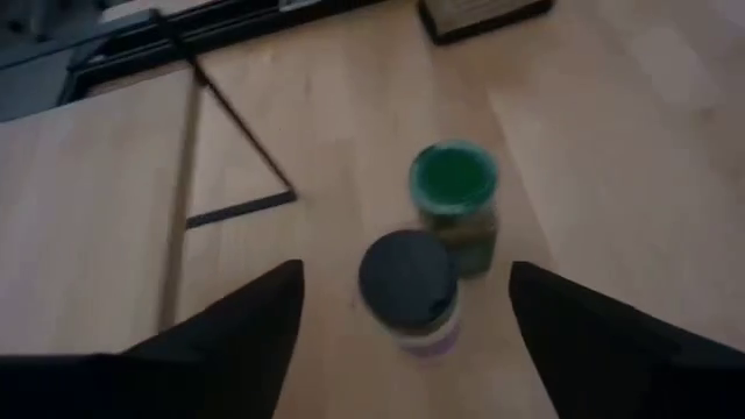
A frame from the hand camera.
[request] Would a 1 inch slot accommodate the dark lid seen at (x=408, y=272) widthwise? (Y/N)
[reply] N
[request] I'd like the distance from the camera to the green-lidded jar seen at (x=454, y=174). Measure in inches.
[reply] 7.5 inches
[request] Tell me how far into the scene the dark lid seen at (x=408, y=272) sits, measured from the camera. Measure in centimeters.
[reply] 16.9 centimeters
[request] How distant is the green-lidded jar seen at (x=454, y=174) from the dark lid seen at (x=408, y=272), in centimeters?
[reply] 5.7 centimeters
